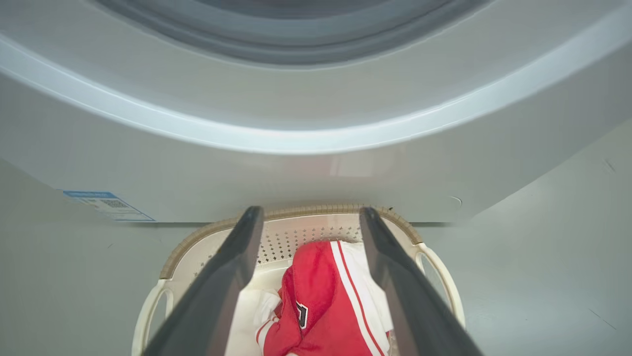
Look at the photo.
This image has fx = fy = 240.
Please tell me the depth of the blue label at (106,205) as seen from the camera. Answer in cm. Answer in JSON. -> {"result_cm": 31.0}
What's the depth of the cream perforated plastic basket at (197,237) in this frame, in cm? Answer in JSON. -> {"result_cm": 25.4}
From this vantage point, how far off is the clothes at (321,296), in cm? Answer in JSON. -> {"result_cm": 27.8}
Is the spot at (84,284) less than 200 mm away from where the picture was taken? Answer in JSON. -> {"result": false}
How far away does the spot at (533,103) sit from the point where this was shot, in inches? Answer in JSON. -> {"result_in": 7.2}
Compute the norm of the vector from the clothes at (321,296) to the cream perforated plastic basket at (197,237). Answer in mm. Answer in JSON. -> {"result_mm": 152}
